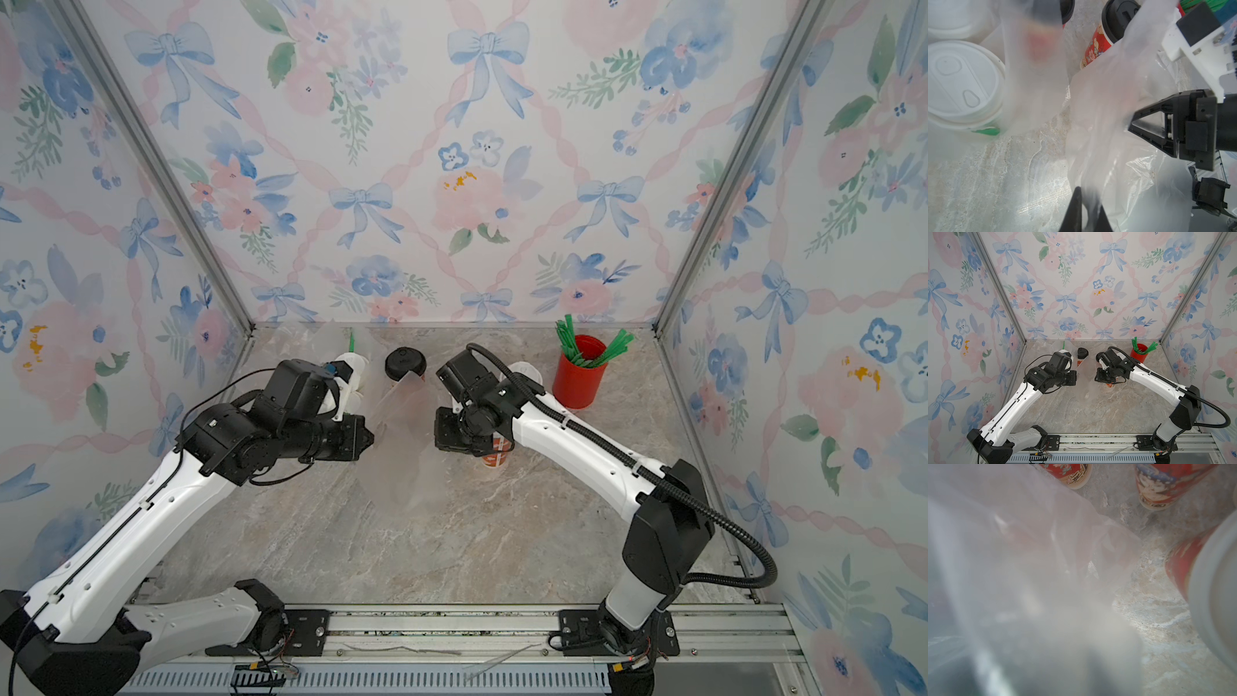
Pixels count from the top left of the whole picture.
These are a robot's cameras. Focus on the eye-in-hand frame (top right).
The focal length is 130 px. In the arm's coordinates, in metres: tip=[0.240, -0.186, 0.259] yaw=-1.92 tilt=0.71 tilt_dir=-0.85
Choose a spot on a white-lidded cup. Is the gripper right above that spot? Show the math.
White-lidded cup: at (952, 84)
Where the gripper would land: (1049, 153)
Offset right in the image ≈ -0.112 m
Offset up in the image ≈ 0.085 m
Image right, in the arm's axes = (cos(yaw), sin(yaw)) = (cos(-1.92), sin(-1.92)) = (-0.342, -0.940)
Image up, in the arm's axes = (-sin(yaw), cos(yaw)) = (0.940, -0.342)
Move = offset right × image right + offset up × image up = -0.112 × (-0.342, -0.940) + 0.085 × (0.940, -0.342) = (0.118, 0.076) m
Target = tip + move = (0.240, -0.186) + (0.118, 0.076) = (0.358, -0.110) m
Distance to move = √(0.118² + 0.076²) = 0.140 m
Lined up (within 0.02 m)? 0.140 ≥ 0.02, so no
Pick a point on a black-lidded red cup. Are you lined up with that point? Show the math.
Black-lidded red cup: at (1097, 48)
Where the gripper would land: (1049, 153)
Offset right in the image ≈ 0.076 m
Offset up in the image ≈ 0.207 m
Image right, in the arm's axes = (cos(yaw), sin(yaw)) = (cos(-1.92), sin(-1.92)) = (-0.342, -0.940)
Image up, in the arm's axes = (-sin(yaw), cos(yaw)) = (0.940, -0.342)
Move = offset right × image right + offset up × image up = 0.076 × (-0.342, -0.940) + 0.207 × (0.940, -0.342) = (0.169, -0.142) m
Target = tip + move = (0.240, -0.186) + (0.169, -0.142) = (0.409, -0.328) m
Distance to move = √(0.169² + (-0.142)²) = 0.221 m
Lined up (within 0.02 m)? 0.221 ≥ 0.02, so no
